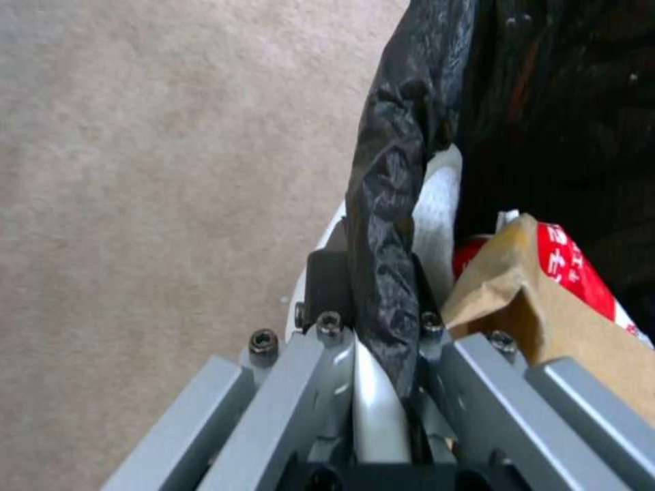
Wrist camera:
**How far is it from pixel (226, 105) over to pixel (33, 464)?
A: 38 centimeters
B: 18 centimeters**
A

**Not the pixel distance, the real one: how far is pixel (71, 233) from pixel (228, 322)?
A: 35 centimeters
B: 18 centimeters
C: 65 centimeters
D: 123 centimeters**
B

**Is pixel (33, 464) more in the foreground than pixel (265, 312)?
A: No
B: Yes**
B

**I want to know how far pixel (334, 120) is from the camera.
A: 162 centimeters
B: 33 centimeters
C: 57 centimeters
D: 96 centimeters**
C

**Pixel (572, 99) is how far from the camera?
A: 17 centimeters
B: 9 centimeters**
A

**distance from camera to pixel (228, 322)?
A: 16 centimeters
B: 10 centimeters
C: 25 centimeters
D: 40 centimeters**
D

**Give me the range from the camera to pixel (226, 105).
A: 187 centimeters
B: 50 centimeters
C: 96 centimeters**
B

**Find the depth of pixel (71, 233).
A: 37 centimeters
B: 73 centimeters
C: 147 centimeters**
A

